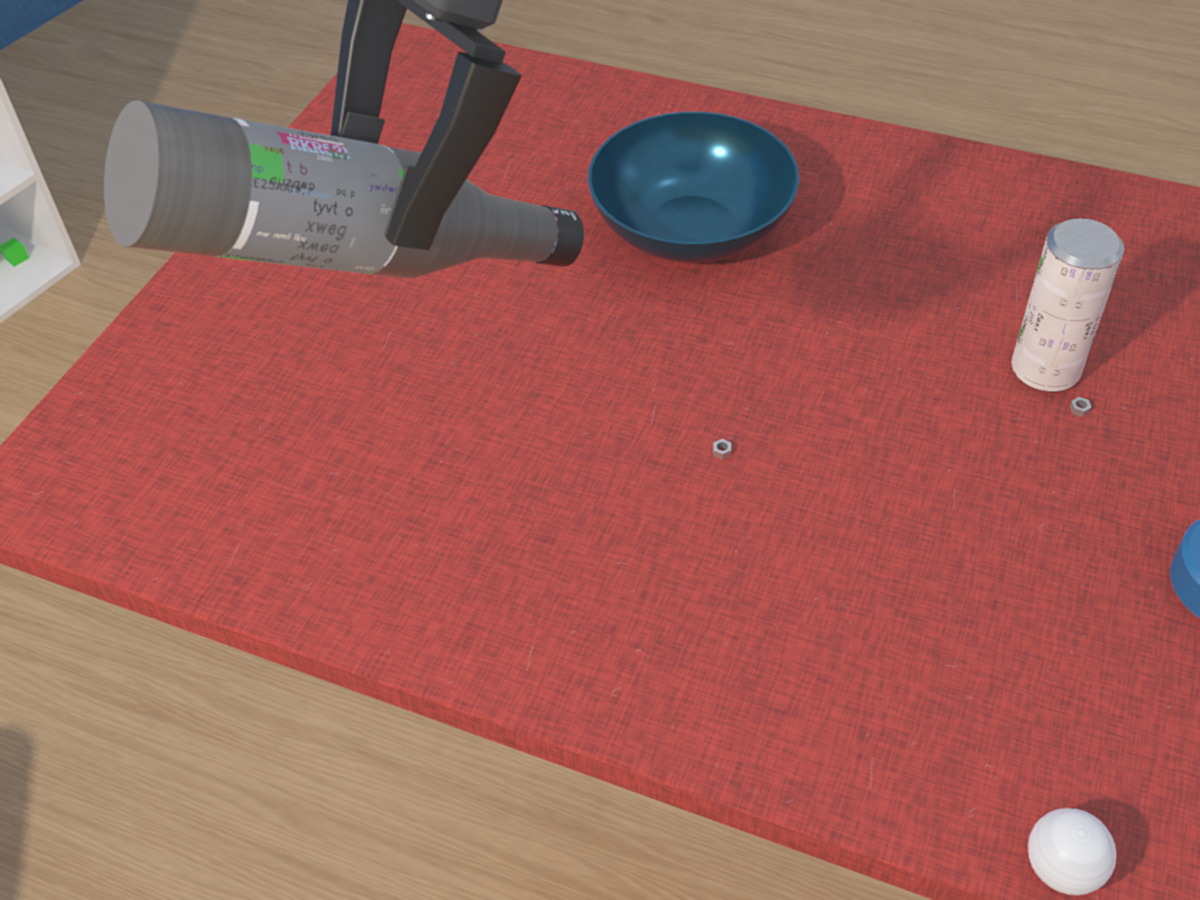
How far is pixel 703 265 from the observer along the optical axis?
1.147m

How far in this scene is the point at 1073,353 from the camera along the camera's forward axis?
3.290ft

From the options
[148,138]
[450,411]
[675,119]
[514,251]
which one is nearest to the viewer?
[148,138]

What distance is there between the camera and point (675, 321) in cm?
110.3

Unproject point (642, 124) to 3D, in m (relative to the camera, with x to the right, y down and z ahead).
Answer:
(0.038, -0.288, 1.190)

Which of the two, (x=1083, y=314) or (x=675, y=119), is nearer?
(x=1083, y=314)

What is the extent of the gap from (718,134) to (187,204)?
0.733 meters

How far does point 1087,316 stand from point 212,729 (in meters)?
1.405

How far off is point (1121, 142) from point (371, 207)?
2482 millimetres

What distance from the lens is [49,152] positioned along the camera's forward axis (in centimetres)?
282.6

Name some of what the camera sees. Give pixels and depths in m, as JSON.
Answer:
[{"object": "bottle", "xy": [300, 199], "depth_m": 0.574}, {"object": "can", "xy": [1066, 303], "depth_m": 0.966}]

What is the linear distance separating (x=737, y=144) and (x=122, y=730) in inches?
50.44

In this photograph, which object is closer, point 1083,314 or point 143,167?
point 143,167

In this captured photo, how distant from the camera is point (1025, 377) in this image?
1036mm

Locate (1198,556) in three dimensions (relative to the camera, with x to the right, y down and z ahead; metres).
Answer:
(0.397, 0.071, 0.892)

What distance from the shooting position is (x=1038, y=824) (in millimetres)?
777

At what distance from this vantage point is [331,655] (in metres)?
0.906

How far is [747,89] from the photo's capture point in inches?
113.78
